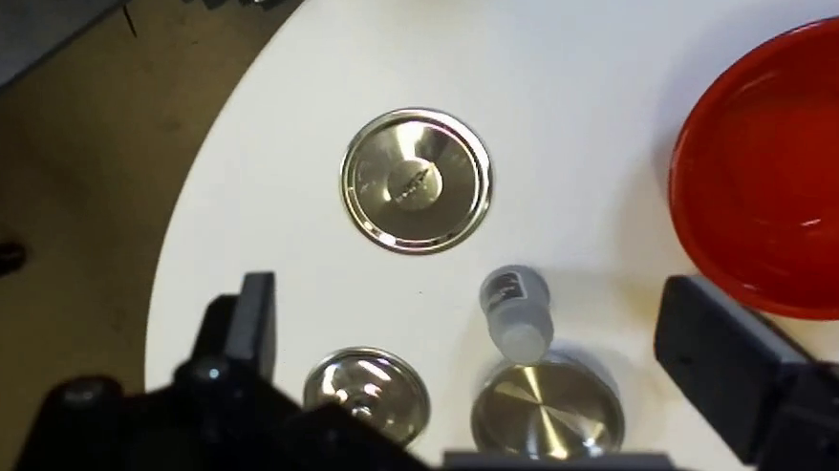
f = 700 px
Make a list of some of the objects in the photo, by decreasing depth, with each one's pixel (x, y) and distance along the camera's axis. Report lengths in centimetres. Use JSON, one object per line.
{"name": "round metal lid", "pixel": [379, 389], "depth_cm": 51.2}
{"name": "round metal lid", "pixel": [414, 181], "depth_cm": 46.5}
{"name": "round metal lid", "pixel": [555, 407], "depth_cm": 46.1}
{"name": "small translucent plastic bottle", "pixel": [515, 300], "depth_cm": 42.5}

